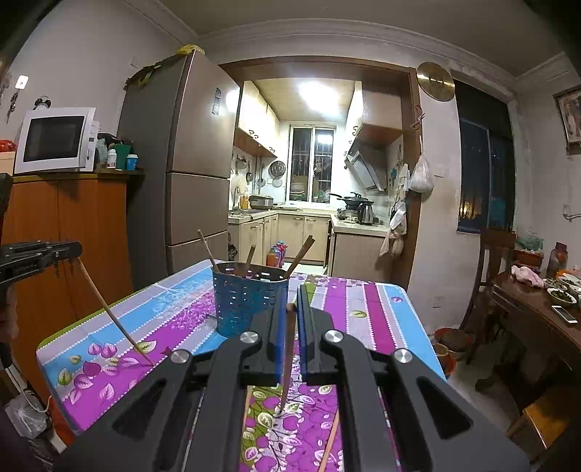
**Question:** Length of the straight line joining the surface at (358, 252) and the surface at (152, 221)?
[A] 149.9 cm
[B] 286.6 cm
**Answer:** [A]

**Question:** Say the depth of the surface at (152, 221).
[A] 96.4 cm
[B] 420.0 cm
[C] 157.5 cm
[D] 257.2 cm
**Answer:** [A]

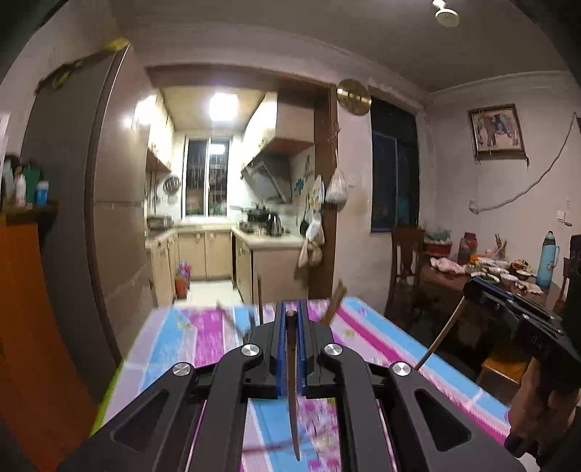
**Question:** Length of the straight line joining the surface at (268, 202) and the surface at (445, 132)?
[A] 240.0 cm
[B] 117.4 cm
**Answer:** [A]

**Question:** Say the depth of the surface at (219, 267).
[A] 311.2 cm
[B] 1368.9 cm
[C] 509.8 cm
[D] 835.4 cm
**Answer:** [A]

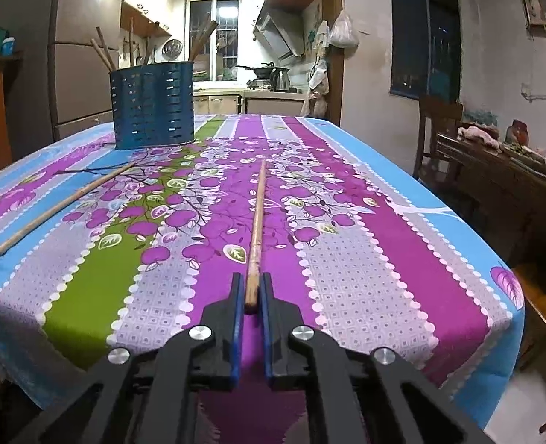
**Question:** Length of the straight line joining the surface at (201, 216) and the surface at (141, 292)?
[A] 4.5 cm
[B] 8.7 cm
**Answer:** [B]

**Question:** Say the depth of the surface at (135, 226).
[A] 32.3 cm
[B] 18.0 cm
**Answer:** [B]

